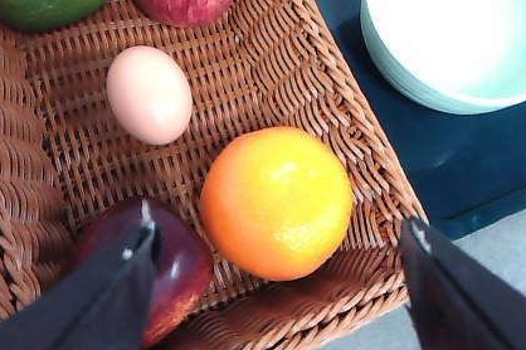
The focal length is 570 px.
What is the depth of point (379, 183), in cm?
30.6
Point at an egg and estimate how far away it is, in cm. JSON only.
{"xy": [147, 86], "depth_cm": 30.2}
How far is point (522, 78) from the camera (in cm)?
37.7
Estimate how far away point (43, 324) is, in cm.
8.4
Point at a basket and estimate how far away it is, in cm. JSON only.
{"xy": [47, 155], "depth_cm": 31.3}
